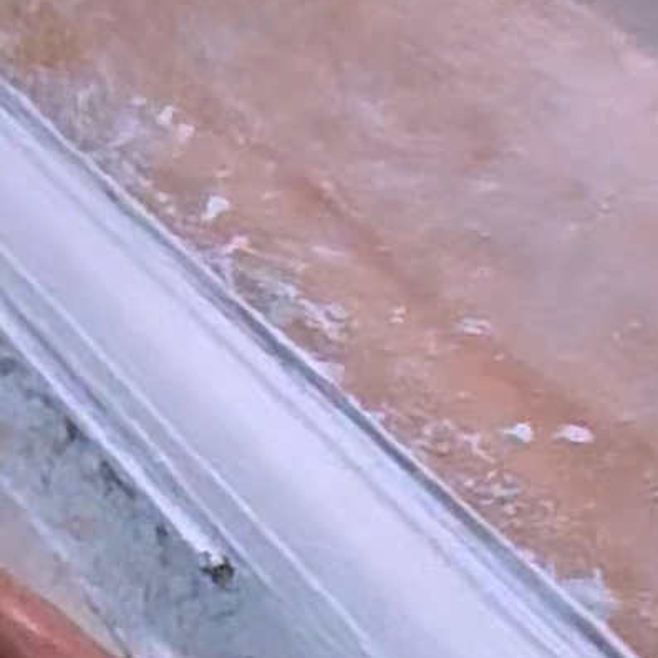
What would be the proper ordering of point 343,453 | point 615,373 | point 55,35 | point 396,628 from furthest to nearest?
point 55,35 > point 615,373 > point 343,453 > point 396,628

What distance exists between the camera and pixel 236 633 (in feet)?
2.122

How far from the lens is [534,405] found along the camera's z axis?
2.398 feet

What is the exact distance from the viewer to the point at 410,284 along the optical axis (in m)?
0.816

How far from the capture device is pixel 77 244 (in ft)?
2.777

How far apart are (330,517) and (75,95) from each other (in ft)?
1.715

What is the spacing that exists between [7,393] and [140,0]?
16.56 inches

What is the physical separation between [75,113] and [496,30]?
35.3cm

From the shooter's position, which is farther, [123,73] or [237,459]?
[123,73]

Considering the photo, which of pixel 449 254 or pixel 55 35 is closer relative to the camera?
pixel 449 254

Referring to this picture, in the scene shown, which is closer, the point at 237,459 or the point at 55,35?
the point at 237,459

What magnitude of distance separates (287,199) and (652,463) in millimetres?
354

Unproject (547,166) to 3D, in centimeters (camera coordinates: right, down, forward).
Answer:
(16.6, -12.3, 88.3)

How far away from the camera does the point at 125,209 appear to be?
0.848 metres

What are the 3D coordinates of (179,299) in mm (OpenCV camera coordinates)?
(-97, -19, 787)

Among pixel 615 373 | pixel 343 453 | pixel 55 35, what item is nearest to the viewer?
pixel 343 453

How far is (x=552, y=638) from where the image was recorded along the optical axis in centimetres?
55.6

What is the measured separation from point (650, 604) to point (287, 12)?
2.036 ft

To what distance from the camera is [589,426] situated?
2.333 ft

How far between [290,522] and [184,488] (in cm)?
7.4

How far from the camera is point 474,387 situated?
0.749 metres

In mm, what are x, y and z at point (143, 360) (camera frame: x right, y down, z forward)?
(-118, 21, 764)

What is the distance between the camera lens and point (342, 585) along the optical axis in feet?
2.006
